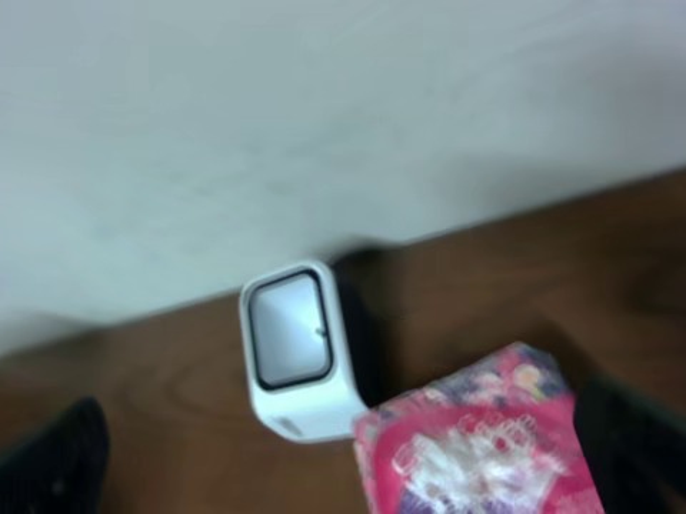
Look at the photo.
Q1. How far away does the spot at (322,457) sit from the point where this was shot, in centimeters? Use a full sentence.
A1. Looking through the camera, the spot at (322,457) is about 36.5 centimeters away.

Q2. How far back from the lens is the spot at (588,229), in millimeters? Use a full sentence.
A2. The distance between the lens and the spot at (588,229) is 344 millimeters.

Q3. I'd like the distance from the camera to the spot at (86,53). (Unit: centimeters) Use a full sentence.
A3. The spot at (86,53) has a depth from the camera of 27.4 centimeters.

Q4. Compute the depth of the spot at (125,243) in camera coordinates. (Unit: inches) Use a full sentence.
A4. The spot at (125,243) appears at a camera distance of 17.7 inches.

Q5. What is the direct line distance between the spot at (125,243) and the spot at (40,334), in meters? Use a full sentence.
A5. From the spot at (125,243) to the spot at (40,334) it is 0.364 meters.

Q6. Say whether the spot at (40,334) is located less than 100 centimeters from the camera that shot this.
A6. yes

